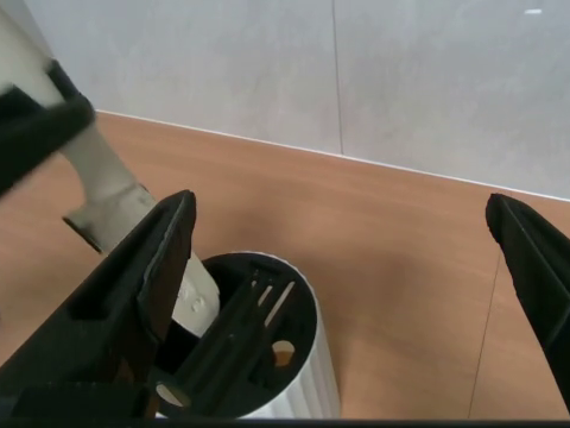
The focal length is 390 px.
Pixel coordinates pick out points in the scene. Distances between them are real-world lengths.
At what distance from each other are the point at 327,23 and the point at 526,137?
37.1 cm

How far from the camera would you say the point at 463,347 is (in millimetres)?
456

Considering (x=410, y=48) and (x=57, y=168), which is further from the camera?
(x=57, y=168)

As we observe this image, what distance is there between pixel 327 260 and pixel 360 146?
11.23 inches

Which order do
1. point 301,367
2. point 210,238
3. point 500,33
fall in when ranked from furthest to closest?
point 210,238 → point 500,33 → point 301,367

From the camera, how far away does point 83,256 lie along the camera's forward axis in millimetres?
686

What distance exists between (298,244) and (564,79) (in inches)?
17.87

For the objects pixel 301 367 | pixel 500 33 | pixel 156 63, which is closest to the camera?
pixel 301 367

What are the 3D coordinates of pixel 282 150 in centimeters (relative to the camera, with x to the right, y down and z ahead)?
(-0.5, -13.9, 84.4)

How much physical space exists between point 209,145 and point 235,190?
196mm

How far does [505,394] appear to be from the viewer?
0.409 meters

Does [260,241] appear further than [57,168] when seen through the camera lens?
No

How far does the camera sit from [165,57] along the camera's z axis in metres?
0.861

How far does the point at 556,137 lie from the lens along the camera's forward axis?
56.7cm

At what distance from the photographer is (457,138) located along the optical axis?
2.111ft

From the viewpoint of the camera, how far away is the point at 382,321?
0.502m

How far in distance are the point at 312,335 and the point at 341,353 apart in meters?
0.227

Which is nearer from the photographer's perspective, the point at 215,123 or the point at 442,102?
the point at 442,102

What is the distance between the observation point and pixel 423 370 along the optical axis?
0.445m

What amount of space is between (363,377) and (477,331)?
0.514ft

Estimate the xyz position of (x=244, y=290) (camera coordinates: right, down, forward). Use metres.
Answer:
(-0.032, 0.061, 0.314)

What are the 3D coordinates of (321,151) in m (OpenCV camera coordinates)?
(0.078, -0.133, 0.819)

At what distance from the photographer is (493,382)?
421 mm
